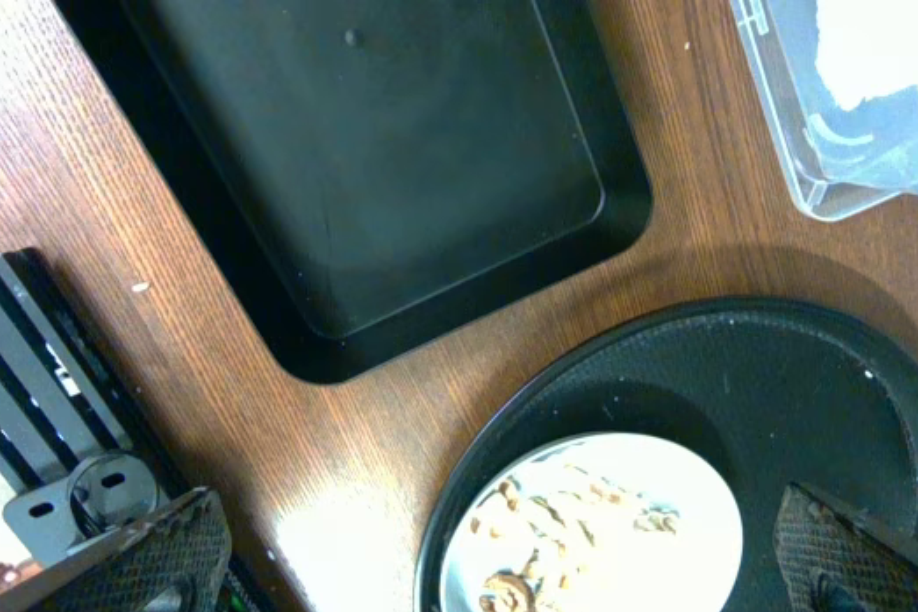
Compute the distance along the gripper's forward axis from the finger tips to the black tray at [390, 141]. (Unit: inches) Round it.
Roughly 8 inches.
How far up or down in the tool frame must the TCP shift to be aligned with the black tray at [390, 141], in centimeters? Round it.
Go 3 centimeters up.
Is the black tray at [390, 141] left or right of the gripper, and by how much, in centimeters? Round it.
6 centimeters to the left, more or less.
